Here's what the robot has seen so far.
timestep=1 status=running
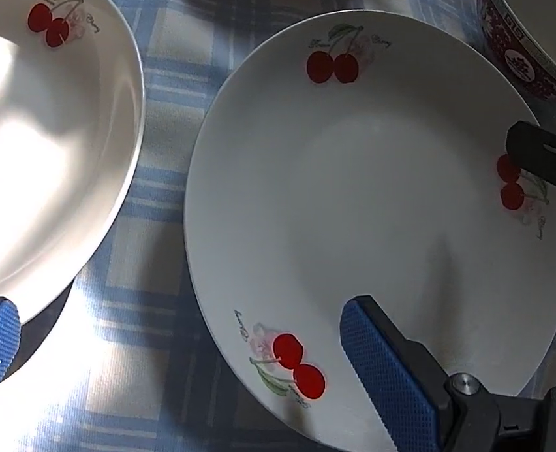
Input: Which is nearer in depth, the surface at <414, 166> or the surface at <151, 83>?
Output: surface at <151, 83>
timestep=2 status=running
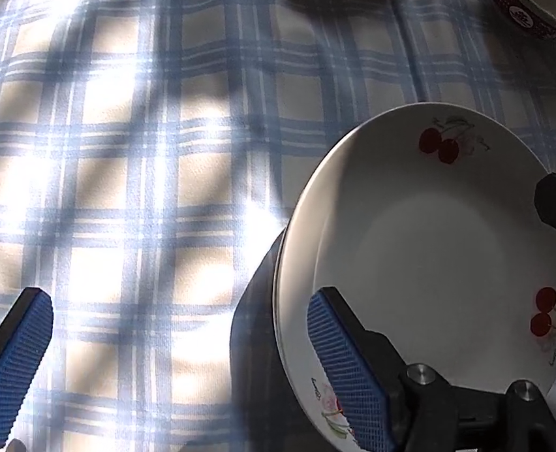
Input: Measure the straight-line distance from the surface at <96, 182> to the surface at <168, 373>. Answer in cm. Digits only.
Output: 10.9
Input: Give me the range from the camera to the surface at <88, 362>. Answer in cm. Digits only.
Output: 18.0
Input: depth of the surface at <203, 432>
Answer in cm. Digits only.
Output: 18.0
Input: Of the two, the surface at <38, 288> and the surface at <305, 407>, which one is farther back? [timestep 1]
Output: surface at <305, 407>
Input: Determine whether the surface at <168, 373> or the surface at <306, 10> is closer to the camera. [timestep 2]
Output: surface at <168, 373>
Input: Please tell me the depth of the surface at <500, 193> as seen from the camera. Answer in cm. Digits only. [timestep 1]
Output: 19.2
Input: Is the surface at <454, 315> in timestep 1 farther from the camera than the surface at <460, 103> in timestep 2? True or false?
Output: false
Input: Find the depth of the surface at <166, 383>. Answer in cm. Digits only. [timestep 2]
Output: 18.3
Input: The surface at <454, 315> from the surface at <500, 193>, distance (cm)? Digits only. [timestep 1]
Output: 7.0
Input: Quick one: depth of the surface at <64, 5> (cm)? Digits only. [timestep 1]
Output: 14.4
